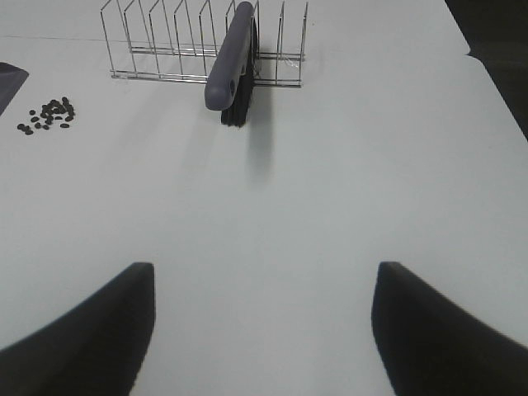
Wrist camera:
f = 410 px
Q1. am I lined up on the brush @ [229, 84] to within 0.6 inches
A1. no

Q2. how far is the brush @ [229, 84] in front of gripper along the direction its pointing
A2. 321 millimetres

